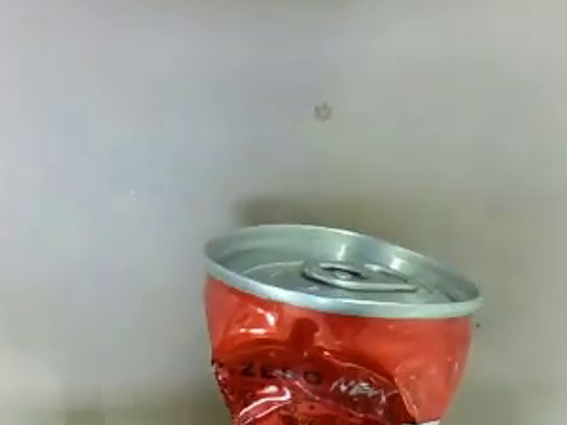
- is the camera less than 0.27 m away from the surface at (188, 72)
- yes
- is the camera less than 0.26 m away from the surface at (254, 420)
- yes
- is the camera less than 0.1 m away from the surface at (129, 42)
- no
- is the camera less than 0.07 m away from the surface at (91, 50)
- no
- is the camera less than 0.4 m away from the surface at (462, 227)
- yes
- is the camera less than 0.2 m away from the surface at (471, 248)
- yes
